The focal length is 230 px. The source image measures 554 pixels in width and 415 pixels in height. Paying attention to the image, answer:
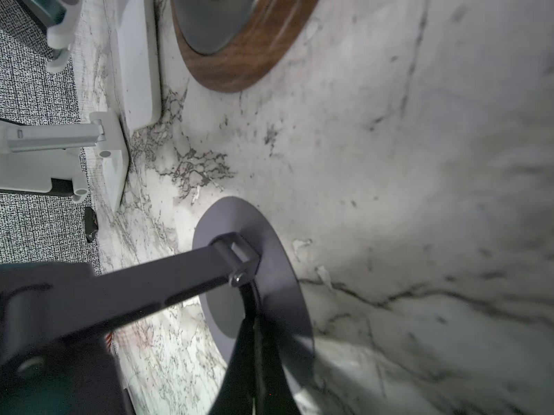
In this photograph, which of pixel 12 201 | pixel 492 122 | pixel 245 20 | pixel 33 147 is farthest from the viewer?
pixel 12 201

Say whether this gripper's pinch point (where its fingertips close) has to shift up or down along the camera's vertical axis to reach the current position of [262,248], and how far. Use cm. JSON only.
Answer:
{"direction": "up", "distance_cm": 3.2}

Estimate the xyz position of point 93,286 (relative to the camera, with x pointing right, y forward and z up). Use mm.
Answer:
(-54, 63, -22)

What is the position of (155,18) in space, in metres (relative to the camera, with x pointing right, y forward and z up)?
(-0.074, 0.132, 0.109)

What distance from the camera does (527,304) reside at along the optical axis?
0.046m

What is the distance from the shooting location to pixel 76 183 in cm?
21.2

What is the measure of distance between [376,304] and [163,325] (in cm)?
20.2

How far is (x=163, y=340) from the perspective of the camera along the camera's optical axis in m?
0.210

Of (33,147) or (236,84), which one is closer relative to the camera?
(236,84)

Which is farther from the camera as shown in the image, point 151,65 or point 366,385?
point 151,65

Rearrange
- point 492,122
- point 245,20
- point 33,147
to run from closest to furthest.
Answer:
point 492,122 → point 245,20 → point 33,147

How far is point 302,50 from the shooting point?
0.068 m

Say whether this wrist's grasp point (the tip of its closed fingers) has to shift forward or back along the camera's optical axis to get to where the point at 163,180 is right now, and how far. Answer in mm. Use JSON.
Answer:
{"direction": "forward", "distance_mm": 64}

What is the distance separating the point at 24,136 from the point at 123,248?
16.7 centimetres

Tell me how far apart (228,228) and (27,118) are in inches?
25.14

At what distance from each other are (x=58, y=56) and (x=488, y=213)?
221mm

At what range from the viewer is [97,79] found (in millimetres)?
279

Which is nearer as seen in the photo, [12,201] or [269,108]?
[269,108]

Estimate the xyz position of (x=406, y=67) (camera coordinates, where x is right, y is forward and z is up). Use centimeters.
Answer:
(2.7, 5.2, 2.8)

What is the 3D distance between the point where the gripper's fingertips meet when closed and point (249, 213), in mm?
45

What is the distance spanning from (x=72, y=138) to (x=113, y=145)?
3.1cm

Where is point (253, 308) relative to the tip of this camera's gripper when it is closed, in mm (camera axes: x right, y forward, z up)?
(1, 3, 7)

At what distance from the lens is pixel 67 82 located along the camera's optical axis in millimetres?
479

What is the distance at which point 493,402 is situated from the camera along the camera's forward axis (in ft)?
0.169

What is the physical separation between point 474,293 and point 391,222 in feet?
0.062

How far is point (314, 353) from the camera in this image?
0.082 meters

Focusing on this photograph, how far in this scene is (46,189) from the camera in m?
0.191
